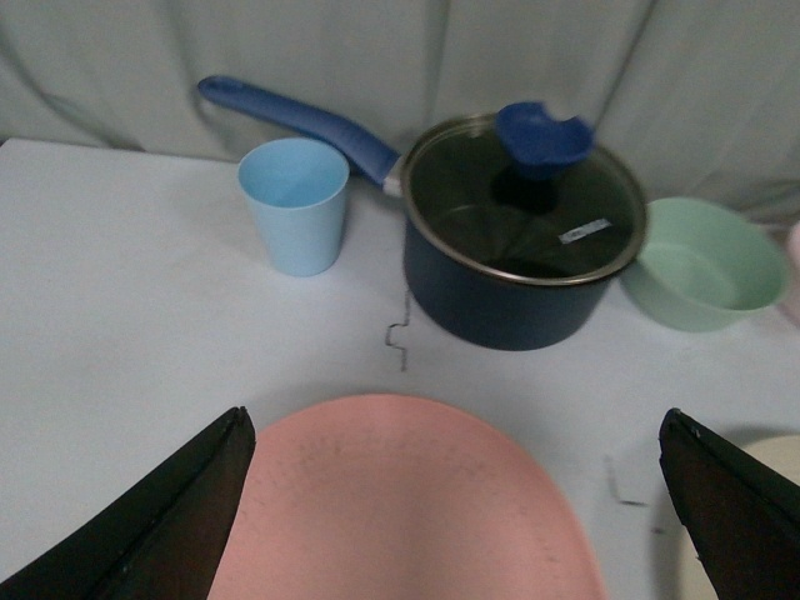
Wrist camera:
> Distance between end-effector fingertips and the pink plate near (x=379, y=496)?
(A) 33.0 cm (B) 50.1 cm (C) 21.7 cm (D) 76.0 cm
C
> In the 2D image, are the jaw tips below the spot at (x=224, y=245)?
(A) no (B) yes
B
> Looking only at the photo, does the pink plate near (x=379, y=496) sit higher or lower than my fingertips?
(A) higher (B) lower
B
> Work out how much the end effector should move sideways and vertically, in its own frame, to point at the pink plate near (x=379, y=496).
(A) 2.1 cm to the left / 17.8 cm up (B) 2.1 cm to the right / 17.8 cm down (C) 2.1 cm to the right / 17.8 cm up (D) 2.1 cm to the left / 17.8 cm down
D
